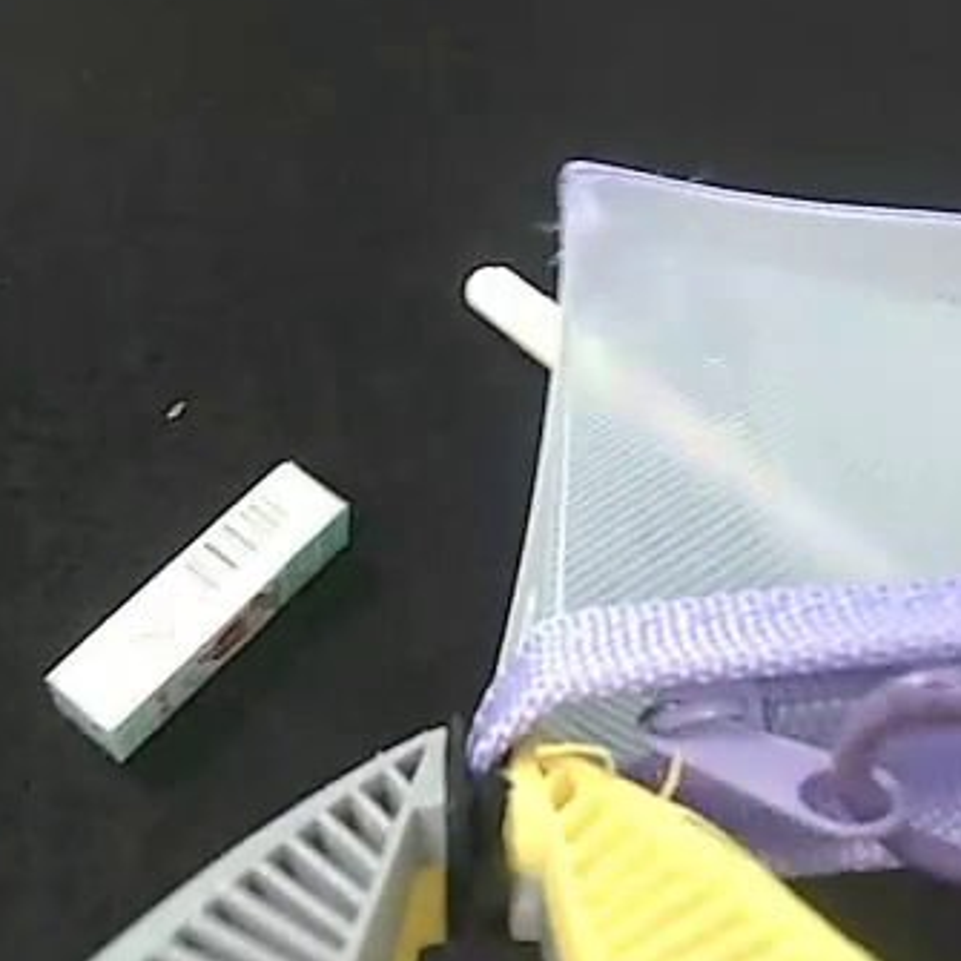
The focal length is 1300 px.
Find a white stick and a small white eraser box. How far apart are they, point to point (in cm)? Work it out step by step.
White stick: pixel (512, 305), depth: about 28.4 cm
Small white eraser box: pixel (199, 609), depth: about 22.6 cm
Difference in the image plane: about 8.0 cm
Depth difference = 28.4 - 22.6 = 5.8 cm
Distance = sqrt(difference in the image plane^2 + depth difference^2) = sqrt(8.0^2 + 5.8^2) = 9.9 cm
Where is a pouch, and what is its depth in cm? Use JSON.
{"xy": [939, 463], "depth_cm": 25.3}
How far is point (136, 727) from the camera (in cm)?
22.3
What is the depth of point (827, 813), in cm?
15.2
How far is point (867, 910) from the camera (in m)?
0.235
